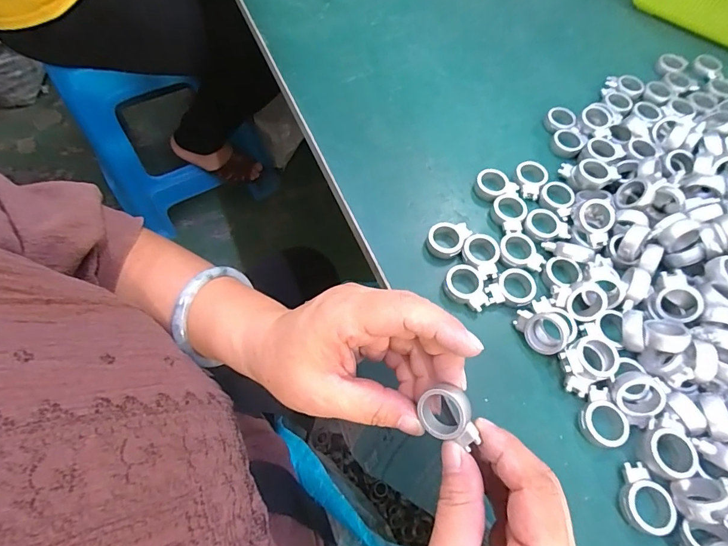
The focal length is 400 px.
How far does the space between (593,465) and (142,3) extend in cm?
84.9

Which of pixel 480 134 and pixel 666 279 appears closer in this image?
pixel 666 279

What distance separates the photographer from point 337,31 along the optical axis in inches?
15.85

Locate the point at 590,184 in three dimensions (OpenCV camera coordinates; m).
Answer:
(0.179, -0.070, 0.310)

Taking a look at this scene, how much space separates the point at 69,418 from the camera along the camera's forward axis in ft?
0.553

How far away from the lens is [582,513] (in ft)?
0.736

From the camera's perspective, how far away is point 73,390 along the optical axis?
0.176 meters

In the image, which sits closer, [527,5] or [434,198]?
[434,198]

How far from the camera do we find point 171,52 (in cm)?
70.5

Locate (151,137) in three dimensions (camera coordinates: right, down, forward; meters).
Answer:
(-0.641, -0.416, 1.226)

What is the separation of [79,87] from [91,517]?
84.6cm

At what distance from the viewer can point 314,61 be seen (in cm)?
38.2

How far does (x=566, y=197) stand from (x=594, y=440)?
0.588 ft

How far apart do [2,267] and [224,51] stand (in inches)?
26.16

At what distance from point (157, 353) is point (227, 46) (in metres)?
0.661

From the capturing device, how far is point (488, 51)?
392 millimetres

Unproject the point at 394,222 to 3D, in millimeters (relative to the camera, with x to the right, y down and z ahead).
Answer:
(24, -39, 307)

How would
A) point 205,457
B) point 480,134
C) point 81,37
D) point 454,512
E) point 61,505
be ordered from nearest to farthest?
1. point 61,505
2. point 454,512
3. point 205,457
4. point 480,134
5. point 81,37

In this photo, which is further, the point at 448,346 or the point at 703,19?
the point at 703,19

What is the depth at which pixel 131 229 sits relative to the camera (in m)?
0.298

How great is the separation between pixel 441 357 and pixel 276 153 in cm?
106.6

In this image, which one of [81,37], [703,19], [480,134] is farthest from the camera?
[81,37]

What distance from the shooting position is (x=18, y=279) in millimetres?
183
